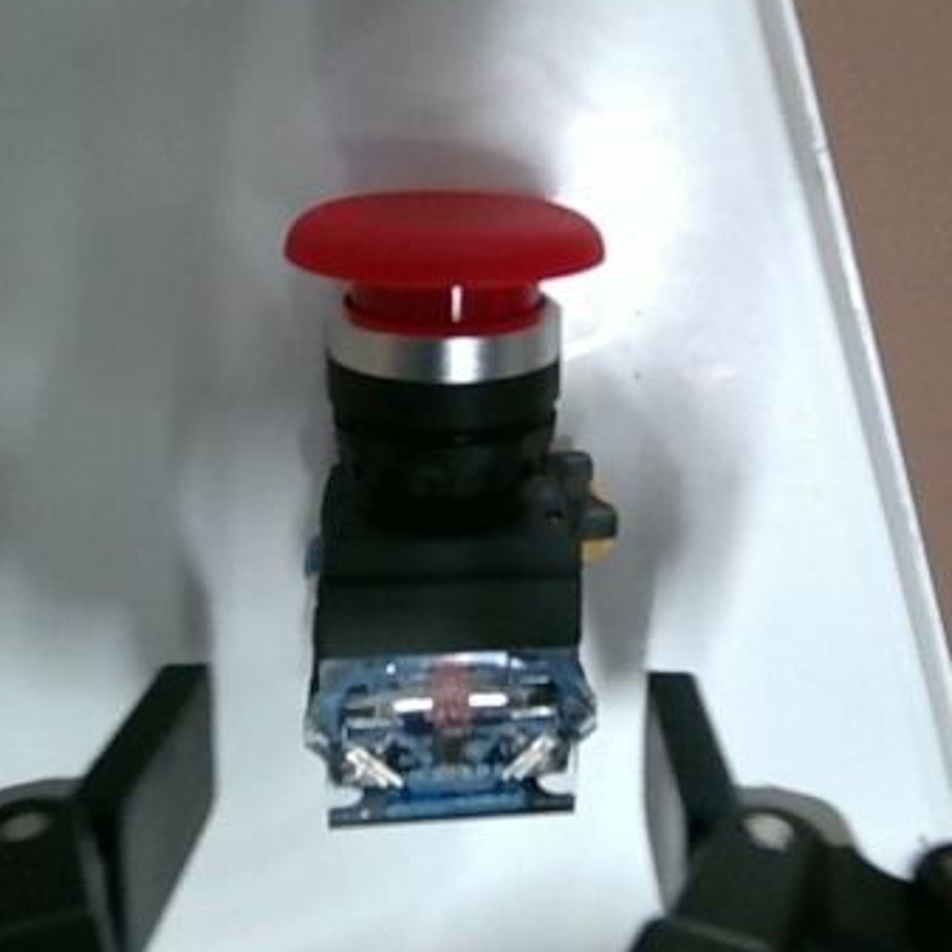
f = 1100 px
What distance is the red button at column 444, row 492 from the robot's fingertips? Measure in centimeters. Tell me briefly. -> About 3.8 centimetres.
